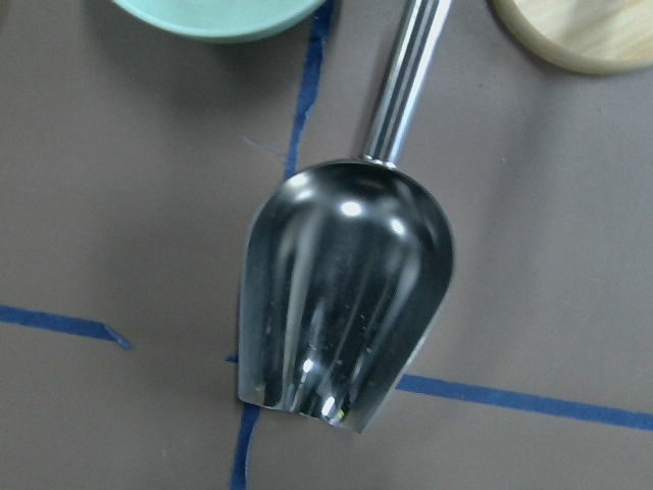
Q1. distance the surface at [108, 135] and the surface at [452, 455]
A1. 26.1 centimeters

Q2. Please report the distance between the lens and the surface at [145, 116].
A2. 25.4 centimeters

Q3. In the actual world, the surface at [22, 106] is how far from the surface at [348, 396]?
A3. 23.3 centimeters

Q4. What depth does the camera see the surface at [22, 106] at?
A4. 25.4 centimeters

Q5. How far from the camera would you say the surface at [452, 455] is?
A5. 26.8 centimeters

